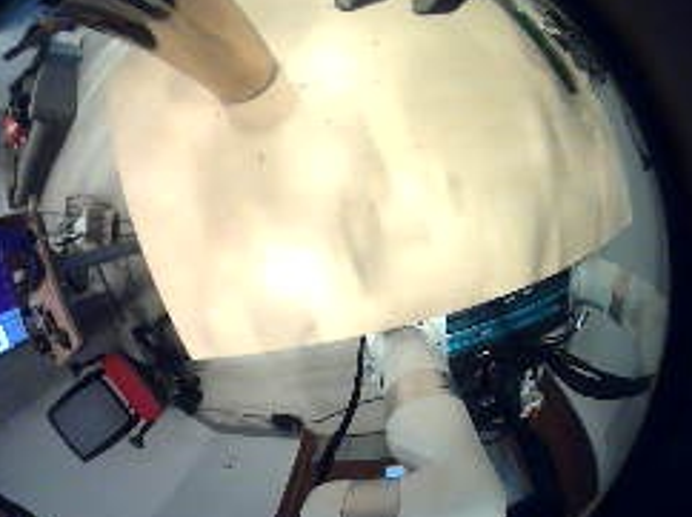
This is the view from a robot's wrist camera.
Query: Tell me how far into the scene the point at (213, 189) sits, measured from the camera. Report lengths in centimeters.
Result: 27.4 cm
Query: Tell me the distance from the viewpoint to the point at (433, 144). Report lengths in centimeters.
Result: 26.6 cm
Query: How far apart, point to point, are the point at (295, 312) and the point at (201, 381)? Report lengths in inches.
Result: 63.6 in
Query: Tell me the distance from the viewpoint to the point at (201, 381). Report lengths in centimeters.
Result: 123.0 cm
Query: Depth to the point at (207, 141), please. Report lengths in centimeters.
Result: 25.8 cm
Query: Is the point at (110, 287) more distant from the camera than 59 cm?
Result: yep
